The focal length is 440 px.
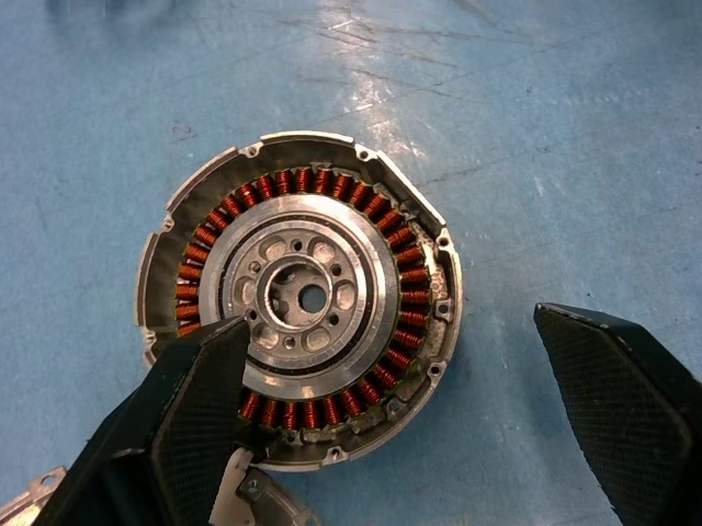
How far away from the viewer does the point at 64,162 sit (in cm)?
18.7

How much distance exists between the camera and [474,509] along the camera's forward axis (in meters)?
0.137

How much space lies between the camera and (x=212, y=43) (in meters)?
0.182

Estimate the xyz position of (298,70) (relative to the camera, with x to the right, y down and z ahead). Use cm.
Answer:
(-2.1, -7.9, 17.4)

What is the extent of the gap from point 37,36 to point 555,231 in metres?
0.239

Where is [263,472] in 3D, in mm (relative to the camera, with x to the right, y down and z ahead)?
(-26, 62, 128)

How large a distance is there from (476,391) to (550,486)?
3.5 cm

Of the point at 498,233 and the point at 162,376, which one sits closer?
the point at 162,376

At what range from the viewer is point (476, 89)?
0.529 feet

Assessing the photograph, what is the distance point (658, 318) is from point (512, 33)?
11.4 centimetres

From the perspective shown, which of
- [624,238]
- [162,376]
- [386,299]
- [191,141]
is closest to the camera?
[162,376]

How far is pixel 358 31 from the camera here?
0.567ft

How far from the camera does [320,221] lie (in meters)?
0.133

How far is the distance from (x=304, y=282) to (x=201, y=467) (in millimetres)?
72

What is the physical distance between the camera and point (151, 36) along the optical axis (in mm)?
187

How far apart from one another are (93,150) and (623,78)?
210mm

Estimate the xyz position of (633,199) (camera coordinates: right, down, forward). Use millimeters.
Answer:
(96, -23, 146)

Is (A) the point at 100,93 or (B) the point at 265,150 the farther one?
(A) the point at 100,93

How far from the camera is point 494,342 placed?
14.5 centimetres

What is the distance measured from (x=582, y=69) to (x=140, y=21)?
18.3cm

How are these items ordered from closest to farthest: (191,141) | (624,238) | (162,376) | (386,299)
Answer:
1. (162,376)
2. (386,299)
3. (624,238)
4. (191,141)

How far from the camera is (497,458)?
137mm
